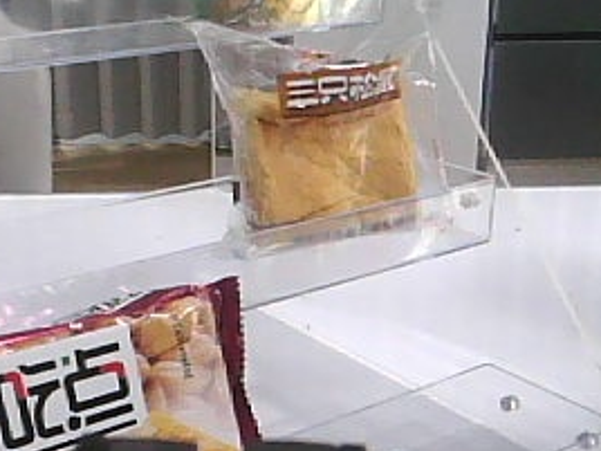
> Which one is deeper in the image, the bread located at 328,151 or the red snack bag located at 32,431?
bread
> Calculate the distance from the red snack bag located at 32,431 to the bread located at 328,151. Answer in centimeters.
19.4
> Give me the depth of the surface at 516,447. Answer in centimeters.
53.6
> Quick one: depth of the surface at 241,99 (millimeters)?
470
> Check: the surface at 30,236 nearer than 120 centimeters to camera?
yes
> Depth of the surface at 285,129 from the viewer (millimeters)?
469
